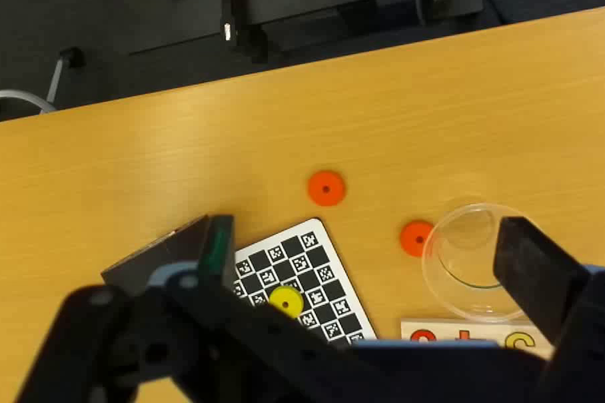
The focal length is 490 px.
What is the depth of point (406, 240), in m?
0.489
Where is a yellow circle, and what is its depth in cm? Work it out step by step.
Pixel: (286, 297)
Edge pixels: (274, 290), (302, 308)
Apparent size = √((302 − 274)² + (308 − 290)²) = 33 px
Physical size ≈ 3.6 cm
Depth = focal length × physical size ÷ apparent size = 490 × 3.6 ÷ 33 = 53.5 cm
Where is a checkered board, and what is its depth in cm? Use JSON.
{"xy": [292, 258], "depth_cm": 52.3}
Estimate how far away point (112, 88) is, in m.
1.730
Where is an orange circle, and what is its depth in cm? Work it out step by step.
Pixel: (324, 182)
Edge pixels: (308, 188), (344, 188)
Apparent size = 344 − 308 = 36 px
Physical size ≈ 3.8 cm
Depth = focal length × physical size ÷ apparent size = 490 × 3.8 ÷ 36 = 51.7 cm
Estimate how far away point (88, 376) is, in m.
0.085
